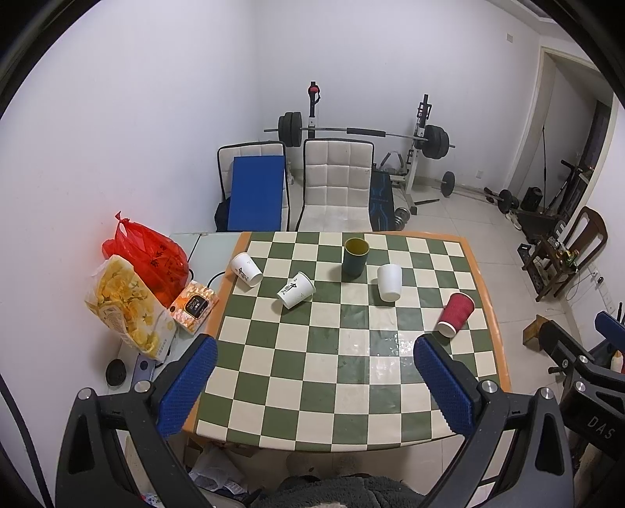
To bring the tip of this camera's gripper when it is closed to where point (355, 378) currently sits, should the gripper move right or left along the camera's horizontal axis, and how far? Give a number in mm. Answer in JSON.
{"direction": "right", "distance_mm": 98}

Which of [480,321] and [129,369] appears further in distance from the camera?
[480,321]

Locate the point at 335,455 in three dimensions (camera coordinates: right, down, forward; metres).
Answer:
(0.097, 0.875, 0.854)

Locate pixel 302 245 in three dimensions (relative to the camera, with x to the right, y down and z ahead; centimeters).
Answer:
(-4.1, -6.7, 80.5)

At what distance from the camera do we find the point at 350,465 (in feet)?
2.654

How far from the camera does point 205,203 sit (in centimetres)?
114.9

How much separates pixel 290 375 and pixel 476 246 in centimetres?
206.2

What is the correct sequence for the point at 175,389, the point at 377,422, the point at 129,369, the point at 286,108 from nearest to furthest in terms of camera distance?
the point at 175,389 → the point at 377,422 → the point at 129,369 → the point at 286,108

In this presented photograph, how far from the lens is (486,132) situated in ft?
5.934

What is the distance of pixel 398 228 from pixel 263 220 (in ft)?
3.752

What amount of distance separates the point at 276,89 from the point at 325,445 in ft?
7.843

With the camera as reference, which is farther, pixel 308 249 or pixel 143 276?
pixel 308 249

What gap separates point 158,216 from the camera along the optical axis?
76.0cm

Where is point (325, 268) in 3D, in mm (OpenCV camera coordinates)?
(34, 10, 739)

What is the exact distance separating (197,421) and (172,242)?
54.5 centimetres

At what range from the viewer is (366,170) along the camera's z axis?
1272mm

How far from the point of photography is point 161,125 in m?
0.647

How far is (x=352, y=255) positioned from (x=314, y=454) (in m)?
0.927

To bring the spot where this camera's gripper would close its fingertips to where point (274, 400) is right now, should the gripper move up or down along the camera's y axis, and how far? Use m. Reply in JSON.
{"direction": "down", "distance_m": 0.275}

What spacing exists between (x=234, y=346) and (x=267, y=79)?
2.149 m

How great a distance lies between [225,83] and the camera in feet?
3.491

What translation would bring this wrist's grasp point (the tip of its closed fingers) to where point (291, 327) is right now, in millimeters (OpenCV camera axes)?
(-60, 127, 481)

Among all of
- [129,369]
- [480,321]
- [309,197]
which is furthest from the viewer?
[309,197]

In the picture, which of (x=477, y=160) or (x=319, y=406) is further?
(x=477, y=160)

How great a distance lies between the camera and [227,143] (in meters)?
1.304

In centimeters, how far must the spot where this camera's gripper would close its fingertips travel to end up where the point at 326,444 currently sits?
45.7

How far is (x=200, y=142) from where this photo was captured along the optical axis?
38.66 inches
